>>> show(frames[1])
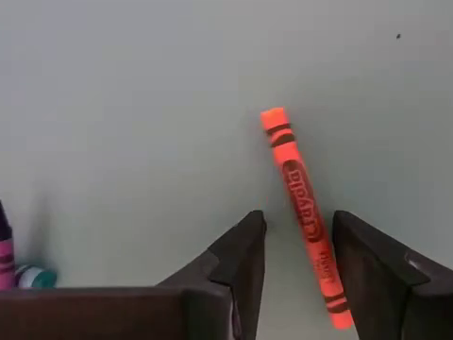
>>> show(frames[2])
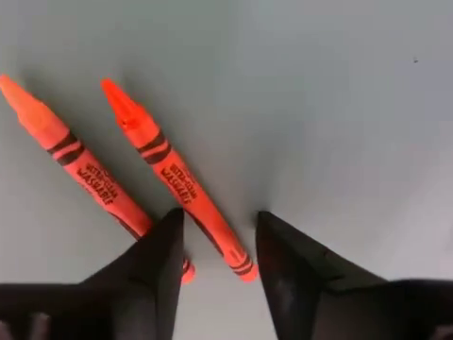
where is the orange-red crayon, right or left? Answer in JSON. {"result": "left"}
